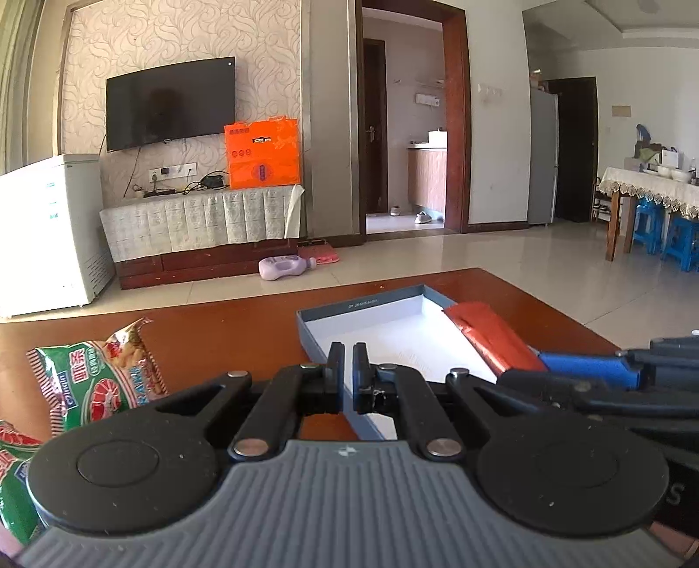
Prompt: Between the surface at (444, 195) and the wooden table near (245, 332), what's closest to the camera?
Response: wooden table near (245, 332)

Prompt: Between the surface at (466, 143) and the surface at (402, 150), what's closest to the camera?
Response: surface at (466, 143)

Prompt: Between the surface at (561, 110) and the surface at (239, 22), what's closest to the camera?
Response: surface at (239, 22)

Prompt: Between the surface at (424, 198) and the surface at (113, 228), what's closest to the camera?
Response: surface at (113, 228)

Prompt: What's the spatial distance between the wooden table near (245, 332) and the surface at (424, 198)? Measure in centimeters. Number only.
Response: 325

Prompt: What's the distance between the surface at (402, 150) and the surface at (239, 22)? Measure in centimeters. Number only.
Response: 235

